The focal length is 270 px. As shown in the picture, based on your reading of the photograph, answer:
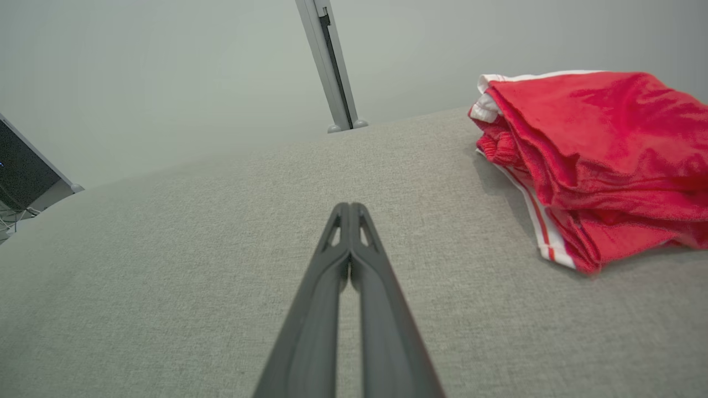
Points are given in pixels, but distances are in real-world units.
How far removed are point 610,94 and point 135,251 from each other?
1.570ft

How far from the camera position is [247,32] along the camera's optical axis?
1.896 feet

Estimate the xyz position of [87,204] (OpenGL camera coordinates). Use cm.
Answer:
(-46.6, -1.8, -45.9)

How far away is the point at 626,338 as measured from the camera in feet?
0.455

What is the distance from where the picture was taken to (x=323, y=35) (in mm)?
583

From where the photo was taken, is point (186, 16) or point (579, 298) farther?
point (186, 16)

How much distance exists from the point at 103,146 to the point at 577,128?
43.63 inches

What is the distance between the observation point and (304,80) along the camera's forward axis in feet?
2.094

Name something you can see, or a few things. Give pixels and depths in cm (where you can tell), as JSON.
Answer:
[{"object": "dark slanted panel", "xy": [25, 174]}, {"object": "garment", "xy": [598, 155], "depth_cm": 16.0}]

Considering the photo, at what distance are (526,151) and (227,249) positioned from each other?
266mm

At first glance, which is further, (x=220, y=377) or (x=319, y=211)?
(x=319, y=211)

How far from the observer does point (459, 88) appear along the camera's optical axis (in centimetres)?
62.2

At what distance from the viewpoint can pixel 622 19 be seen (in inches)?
19.87

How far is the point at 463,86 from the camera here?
0.620 m

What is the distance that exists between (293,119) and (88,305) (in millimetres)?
555

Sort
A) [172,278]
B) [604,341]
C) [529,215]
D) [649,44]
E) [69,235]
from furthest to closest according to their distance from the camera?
[649,44] > [69,235] > [172,278] > [529,215] > [604,341]

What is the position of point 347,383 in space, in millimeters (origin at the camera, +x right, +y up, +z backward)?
(-3, -111, -155)

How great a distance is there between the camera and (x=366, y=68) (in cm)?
61.2
